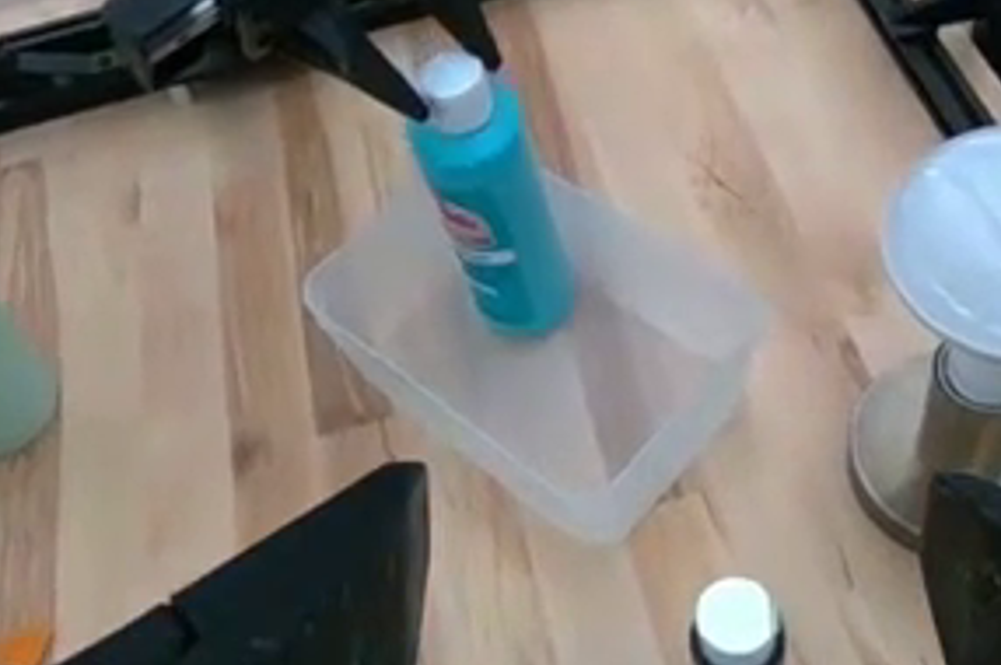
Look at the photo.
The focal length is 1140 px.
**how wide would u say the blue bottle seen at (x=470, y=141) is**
roughly 4.4 cm

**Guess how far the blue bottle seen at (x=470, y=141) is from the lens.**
Roughly 45.6 cm from the viewpoint.

